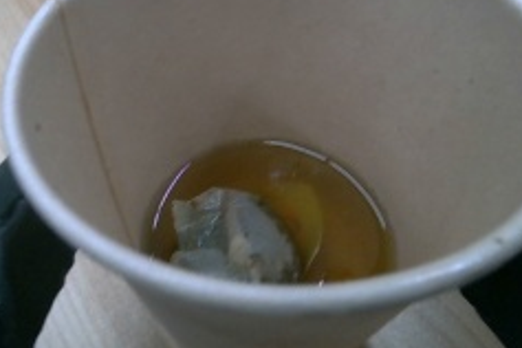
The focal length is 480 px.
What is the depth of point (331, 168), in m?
0.112
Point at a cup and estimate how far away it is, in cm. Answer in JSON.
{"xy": [311, 29], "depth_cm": 9.7}
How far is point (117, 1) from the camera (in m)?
0.084
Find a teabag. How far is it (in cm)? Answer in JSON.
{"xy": [236, 247], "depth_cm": 9.5}
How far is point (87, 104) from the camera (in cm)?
8.5
